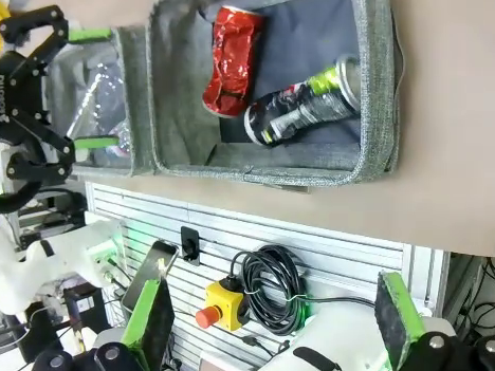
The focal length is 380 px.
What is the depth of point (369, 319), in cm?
51.8
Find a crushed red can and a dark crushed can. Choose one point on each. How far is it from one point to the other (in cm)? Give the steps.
Crushed red can: pixel (238, 26), depth ≈ 39.4 cm
Dark crushed can: pixel (328, 97), depth ≈ 34.9 cm
Gap in the image plane ≈ 12.6 cm
Depth gap = 39.4 − 34.9 = 4.5 cm
Distance = √(gap in the image plane² + depth gap²) = √(12.6² + 4.5²) = 13.4 cm
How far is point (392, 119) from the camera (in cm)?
31.7
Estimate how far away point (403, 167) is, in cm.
35.7
